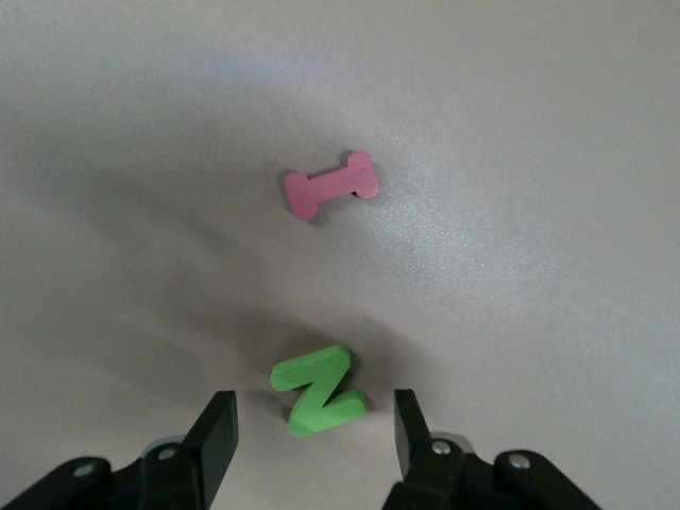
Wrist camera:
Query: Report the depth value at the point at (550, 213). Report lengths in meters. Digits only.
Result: 0.161
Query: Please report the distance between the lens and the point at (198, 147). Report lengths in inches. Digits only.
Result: 5.8
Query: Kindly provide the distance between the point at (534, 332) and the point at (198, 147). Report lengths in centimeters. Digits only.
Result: 15.1
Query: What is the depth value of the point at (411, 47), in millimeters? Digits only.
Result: 148
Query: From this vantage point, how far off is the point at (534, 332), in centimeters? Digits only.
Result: 16.9
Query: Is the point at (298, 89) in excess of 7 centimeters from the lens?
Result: yes
